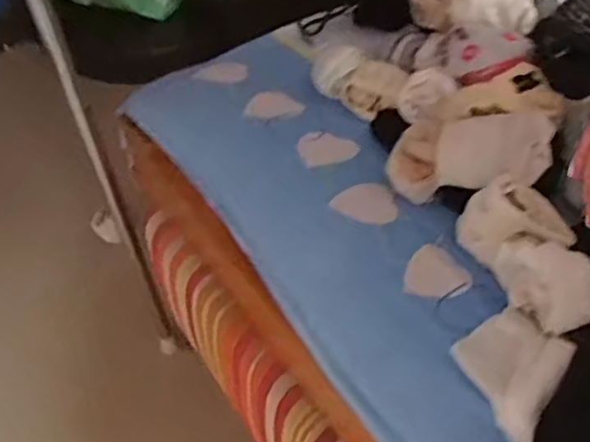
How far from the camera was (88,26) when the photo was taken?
1.760 metres

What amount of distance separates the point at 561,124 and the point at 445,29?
18.5cm

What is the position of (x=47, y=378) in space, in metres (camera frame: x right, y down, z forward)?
(-0.479, 0.307, 1.301)

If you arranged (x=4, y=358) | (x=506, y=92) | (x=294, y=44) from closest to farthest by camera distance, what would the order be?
(x=506, y=92) → (x=294, y=44) → (x=4, y=358)

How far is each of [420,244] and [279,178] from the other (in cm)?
16.3

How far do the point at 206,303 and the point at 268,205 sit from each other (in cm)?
18.4

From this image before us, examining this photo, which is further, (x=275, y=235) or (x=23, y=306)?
(x=23, y=306)

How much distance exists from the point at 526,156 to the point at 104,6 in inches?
56.92

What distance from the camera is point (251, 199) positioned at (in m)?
0.639

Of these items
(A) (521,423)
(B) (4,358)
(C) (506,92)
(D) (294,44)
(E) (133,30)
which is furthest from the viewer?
(E) (133,30)

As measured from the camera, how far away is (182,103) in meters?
0.783

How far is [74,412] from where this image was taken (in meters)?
1.282

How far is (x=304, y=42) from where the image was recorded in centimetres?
84.9

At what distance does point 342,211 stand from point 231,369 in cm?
25.4

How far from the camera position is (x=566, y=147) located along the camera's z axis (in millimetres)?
575

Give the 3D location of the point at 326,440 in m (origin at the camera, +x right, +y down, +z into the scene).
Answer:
(0.030, 0.209, 0.621)

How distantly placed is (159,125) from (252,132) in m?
0.122

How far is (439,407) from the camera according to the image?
477 mm

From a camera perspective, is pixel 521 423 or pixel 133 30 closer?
pixel 521 423

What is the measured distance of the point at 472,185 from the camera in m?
0.575

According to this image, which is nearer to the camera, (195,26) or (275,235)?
(275,235)

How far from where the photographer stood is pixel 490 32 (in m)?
0.617

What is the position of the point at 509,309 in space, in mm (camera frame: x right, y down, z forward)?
(171, 71, 513)
